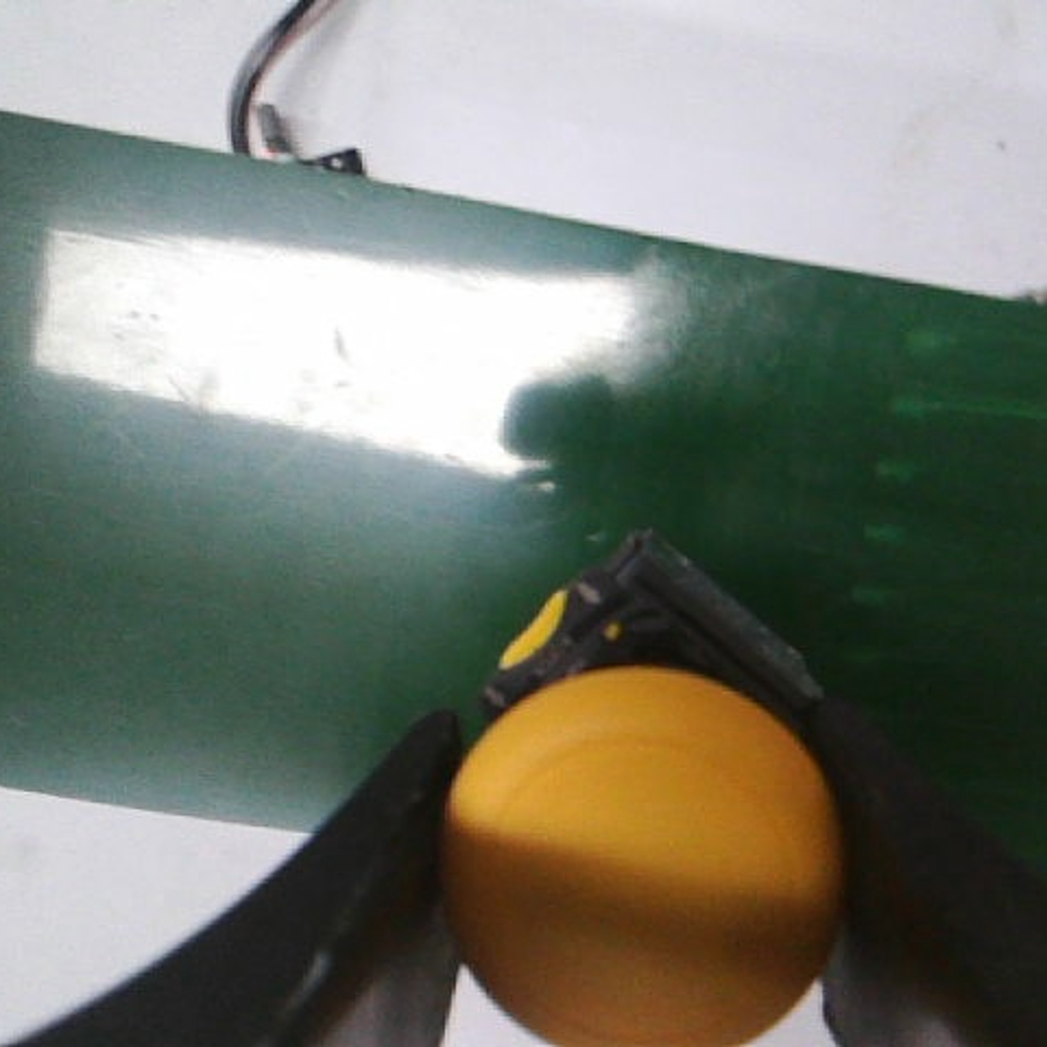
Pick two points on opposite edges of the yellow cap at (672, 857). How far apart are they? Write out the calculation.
True size ≈ 3.5 cm
Endpoints: (443, 857), (840, 857)
Size in the image = 840 - 443 = 397 px
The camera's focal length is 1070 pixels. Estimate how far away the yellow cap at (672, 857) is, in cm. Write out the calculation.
Distance = focal length × true size / size in the image = 1070 × 3.5 / 397 = 9.4 cm
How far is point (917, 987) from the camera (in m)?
0.08
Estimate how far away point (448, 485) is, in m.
0.24
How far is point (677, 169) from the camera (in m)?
0.31
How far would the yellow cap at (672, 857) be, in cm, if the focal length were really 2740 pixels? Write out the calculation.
Distance = focal length × true size / size in the image = 2740 × 3.5 / 397 = 24.2 cm
